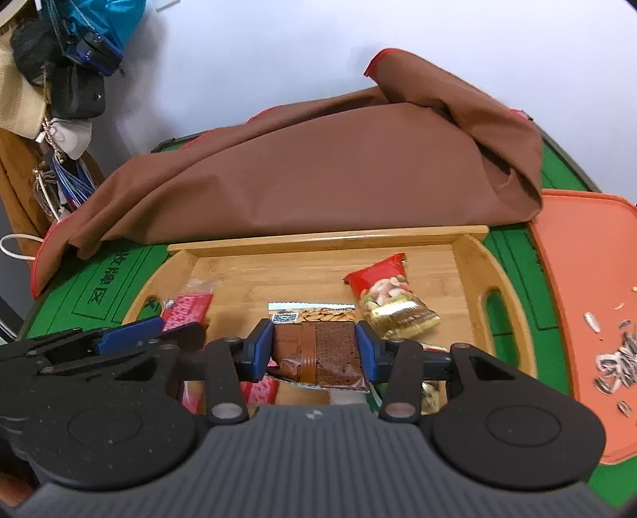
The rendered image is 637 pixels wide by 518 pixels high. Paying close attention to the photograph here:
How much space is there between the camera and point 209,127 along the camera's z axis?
2.728 ft

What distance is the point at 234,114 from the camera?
2.609 ft

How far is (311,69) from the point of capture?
2.213 ft

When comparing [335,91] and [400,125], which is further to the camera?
[335,91]

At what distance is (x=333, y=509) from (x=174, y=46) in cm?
97.0

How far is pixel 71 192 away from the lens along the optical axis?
0.62 m

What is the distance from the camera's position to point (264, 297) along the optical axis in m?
0.29

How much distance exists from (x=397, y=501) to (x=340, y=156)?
1.194 ft

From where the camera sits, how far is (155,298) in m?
0.29

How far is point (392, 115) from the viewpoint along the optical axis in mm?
394

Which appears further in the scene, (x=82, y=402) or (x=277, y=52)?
(x=277, y=52)

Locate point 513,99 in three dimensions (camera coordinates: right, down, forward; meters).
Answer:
(0.558, -0.433, 0.612)

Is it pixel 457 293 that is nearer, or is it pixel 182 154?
pixel 457 293

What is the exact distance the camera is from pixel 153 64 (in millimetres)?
675

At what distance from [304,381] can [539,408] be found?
97 mm

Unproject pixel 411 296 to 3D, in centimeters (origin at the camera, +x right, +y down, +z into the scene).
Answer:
(7.4, 3.2, 21.7)

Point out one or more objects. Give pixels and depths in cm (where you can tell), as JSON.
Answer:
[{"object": "red peanut packet", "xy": [388, 299], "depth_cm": 21.9}, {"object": "orange board", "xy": [585, 287]}, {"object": "brown almond snack packet", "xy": [317, 347], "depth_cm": 13.2}, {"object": "brown cloth", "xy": [319, 167], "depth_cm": 35.4}]

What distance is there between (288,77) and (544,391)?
2.728ft
